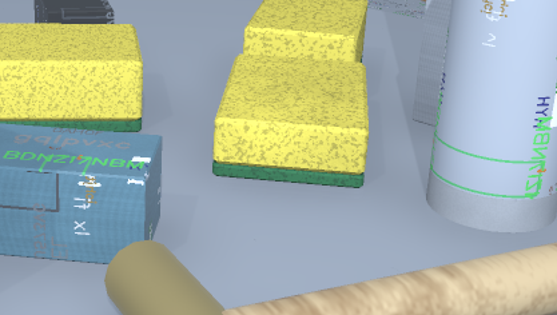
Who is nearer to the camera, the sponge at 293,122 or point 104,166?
point 104,166

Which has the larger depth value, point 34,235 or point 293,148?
point 293,148

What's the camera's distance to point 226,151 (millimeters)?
about 492 millimetres

